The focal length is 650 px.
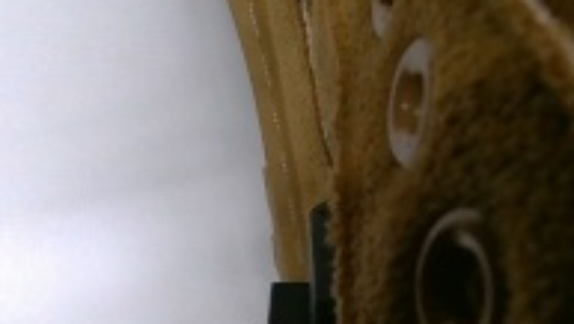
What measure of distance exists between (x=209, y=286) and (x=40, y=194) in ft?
0.187

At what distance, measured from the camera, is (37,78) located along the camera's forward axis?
0.618ft

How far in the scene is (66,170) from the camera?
0.632ft

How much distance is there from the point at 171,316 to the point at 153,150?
5.3 cm

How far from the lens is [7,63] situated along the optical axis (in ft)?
0.615

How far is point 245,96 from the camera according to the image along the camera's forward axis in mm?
191

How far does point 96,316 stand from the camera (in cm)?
20.1

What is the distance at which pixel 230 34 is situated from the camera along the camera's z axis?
0.617ft

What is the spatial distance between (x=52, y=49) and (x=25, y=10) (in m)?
0.012

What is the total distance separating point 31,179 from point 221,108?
60 mm

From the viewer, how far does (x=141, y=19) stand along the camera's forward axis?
7.34 inches

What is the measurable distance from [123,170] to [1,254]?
0.149 feet

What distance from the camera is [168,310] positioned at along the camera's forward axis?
20.1 cm

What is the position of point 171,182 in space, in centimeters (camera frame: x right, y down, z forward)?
(-3.4, 0.6, 19.4)

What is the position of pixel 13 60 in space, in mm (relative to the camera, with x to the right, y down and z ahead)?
(-76, -28, 187)

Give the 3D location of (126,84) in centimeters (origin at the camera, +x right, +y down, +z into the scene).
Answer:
(-4.5, -2.2, 18.9)

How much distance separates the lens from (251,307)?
7.96 inches

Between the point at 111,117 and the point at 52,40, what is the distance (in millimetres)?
26
